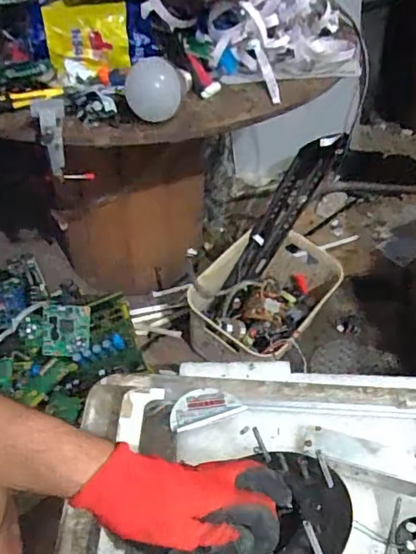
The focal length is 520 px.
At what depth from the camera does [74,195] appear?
97.2 centimetres

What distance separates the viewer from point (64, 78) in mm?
709

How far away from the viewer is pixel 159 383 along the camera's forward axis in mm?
599

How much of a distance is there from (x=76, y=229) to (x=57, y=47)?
17.17 inches

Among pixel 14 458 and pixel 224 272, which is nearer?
pixel 14 458

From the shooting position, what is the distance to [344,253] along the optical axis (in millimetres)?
1259

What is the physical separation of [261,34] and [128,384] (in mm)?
497

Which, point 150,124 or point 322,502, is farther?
point 150,124

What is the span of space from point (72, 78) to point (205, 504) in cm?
56.6

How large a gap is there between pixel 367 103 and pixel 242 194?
715mm

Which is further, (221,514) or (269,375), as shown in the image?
(269,375)

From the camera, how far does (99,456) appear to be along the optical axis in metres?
0.348

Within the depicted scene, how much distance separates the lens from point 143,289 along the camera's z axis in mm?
1166

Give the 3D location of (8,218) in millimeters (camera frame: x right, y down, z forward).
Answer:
(-531, -133, 1459)

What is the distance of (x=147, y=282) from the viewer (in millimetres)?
1162

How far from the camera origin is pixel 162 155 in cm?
87.5

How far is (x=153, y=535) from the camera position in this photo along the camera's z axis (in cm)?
33.0

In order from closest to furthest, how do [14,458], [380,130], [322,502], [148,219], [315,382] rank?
[14,458]
[322,502]
[315,382]
[148,219]
[380,130]

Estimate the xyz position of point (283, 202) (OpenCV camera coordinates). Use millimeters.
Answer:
(149, -129, 1066)

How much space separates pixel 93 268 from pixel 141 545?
2.866 ft

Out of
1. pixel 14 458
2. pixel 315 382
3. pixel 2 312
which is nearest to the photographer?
pixel 14 458

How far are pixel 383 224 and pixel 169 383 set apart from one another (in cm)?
92.2

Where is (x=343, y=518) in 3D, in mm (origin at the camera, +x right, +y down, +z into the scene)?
(114, 205, 401)
